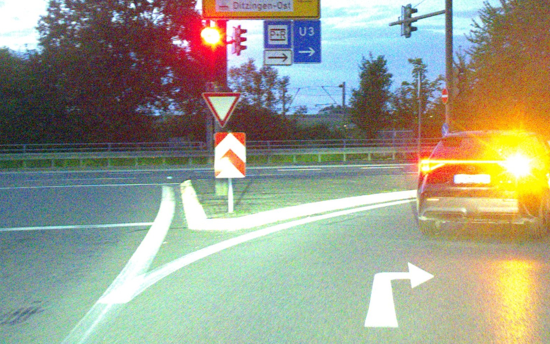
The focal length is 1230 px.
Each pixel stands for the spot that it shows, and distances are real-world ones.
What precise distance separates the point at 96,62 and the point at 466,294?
170 ft

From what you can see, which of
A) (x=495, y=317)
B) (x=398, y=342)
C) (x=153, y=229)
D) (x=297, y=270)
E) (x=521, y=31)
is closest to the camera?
(x=398, y=342)

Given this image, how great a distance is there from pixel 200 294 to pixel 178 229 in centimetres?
782

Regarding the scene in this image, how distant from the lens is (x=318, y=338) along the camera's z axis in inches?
375

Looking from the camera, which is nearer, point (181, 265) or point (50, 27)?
point (181, 265)

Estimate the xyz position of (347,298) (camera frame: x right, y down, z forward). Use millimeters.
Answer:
(695, 1208, 11851)

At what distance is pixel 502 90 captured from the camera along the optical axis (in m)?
69.9

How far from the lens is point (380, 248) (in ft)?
54.9

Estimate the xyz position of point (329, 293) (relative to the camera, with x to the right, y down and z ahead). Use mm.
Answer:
(534, 1189, 12121)

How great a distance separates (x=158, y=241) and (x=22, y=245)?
196 centimetres

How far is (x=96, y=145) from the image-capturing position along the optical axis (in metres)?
63.8

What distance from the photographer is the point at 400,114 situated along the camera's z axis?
248 feet

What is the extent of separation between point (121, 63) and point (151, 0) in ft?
12.8

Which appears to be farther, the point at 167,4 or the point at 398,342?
the point at 167,4

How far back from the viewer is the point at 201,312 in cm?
1080

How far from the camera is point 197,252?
15971mm

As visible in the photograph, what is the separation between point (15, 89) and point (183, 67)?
8974 millimetres

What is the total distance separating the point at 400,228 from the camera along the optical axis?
65.3ft

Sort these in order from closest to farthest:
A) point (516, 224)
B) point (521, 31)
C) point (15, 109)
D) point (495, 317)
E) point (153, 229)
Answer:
1. point (495, 317)
2. point (516, 224)
3. point (153, 229)
4. point (15, 109)
5. point (521, 31)

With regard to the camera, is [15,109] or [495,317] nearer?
[495,317]

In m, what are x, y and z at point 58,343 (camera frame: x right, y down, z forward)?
(-1.62, 1.27, 9.26)

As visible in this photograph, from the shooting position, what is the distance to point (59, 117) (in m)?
65.4

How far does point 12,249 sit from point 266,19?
10282 millimetres
